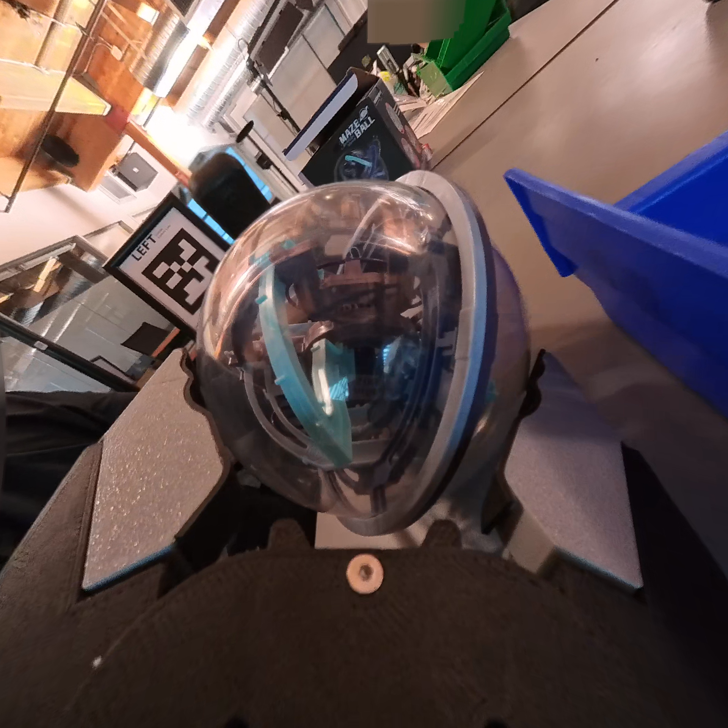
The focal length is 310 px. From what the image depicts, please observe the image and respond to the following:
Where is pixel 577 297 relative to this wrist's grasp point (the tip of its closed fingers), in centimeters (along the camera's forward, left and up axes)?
(3.8, -13.4, 2.8)

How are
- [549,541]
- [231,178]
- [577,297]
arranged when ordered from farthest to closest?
[231,178]
[577,297]
[549,541]

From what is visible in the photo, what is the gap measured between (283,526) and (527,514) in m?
0.050

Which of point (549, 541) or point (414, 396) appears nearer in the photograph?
point (549, 541)

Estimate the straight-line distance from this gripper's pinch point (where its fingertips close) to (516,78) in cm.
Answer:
72.6

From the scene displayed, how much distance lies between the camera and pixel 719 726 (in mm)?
39

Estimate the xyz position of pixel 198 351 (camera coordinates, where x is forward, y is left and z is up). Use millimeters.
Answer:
(120, 65, 5)

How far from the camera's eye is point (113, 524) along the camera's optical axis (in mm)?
60

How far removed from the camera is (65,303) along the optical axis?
3.600 metres

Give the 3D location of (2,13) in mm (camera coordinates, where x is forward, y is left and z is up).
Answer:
(2682, 3174, 3074)

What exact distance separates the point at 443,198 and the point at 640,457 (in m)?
0.097

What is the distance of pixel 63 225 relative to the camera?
13.295 ft

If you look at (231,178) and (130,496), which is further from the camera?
(231,178)

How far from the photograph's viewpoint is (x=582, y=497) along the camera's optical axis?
66 millimetres

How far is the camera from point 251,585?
48 mm

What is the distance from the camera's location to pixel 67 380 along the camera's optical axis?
3123 millimetres

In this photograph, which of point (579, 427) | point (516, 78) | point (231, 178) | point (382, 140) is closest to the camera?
point (579, 427)

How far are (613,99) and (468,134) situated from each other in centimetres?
31.0

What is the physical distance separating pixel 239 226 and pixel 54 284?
502.8 cm

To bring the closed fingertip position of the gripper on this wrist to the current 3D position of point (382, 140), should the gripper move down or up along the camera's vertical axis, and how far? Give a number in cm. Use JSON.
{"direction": "up", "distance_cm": 35.2}

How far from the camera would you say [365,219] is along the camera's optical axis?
0.368ft

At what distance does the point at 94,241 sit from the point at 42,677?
6045 mm

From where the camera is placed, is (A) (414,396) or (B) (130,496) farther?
(A) (414,396)

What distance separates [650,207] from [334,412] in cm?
16.5

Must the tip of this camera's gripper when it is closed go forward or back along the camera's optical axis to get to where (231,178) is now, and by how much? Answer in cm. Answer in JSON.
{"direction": "forward", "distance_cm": 7.7}

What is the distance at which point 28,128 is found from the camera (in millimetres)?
3786

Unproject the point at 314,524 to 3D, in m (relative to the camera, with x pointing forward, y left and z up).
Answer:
(0.354, 0.057, -0.187)
